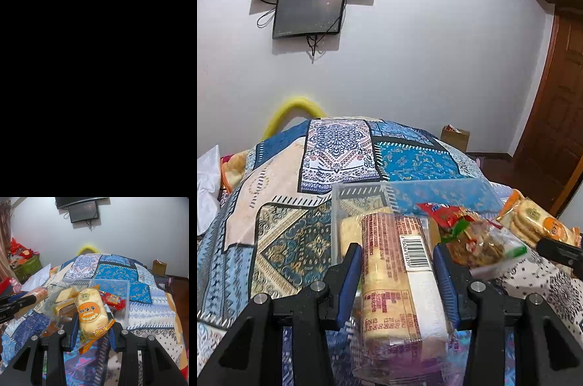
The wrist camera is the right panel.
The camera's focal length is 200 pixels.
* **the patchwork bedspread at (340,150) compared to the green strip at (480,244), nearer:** The green strip.
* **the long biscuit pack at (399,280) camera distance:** 3.8 inches.
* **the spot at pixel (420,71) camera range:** 46.9 inches.
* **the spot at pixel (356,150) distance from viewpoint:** 17.8 inches.
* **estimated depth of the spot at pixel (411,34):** 39.0 inches.
